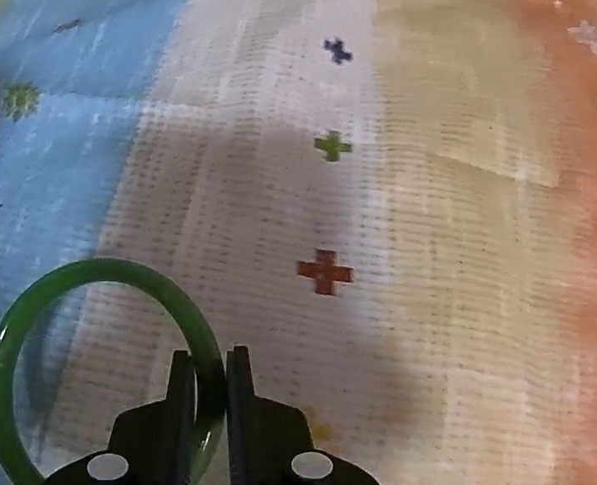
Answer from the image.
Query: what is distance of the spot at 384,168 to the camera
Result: 8.4 in
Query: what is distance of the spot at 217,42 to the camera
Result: 9.2 in
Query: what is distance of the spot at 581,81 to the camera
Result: 10.7 in
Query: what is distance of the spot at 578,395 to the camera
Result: 7.2 in
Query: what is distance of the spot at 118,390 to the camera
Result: 6.3 in
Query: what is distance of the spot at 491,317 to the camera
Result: 7.5 in
